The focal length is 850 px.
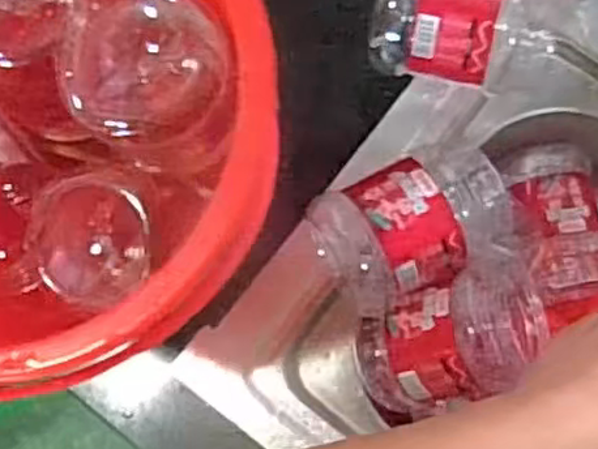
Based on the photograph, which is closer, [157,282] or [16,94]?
[157,282]

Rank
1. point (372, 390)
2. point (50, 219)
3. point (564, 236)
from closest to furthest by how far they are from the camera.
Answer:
point (50, 219) → point (372, 390) → point (564, 236)

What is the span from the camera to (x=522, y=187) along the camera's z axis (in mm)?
731

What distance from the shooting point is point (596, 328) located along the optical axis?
462mm

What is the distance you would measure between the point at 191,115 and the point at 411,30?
19.1 centimetres

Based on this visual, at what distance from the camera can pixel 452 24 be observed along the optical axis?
22.96 inches

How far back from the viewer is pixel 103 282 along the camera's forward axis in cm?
50.8

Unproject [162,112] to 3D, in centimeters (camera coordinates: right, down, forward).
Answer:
(-7.7, -6.3, 48.5)

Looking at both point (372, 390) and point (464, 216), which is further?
point (372, 390)

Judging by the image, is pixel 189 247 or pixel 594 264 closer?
pixel 189 247

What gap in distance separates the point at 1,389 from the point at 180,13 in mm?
218

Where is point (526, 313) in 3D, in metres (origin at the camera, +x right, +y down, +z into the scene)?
(0.178, 0.070, 0.656)

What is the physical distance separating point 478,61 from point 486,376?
0.221m

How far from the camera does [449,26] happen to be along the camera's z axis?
58.4cm

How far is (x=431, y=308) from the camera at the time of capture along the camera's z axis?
614mm

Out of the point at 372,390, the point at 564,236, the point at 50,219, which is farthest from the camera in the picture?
the point at 564,236

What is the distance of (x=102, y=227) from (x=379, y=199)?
0.605 feet

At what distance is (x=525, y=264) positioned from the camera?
0.681 m

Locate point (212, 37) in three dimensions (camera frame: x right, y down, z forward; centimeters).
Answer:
(-4.7, -10.2, 46.8)

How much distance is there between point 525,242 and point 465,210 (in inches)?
5.29

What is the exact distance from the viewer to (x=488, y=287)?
0.622 metres

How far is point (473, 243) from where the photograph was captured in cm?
59.5

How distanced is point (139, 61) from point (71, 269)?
0.422 feet
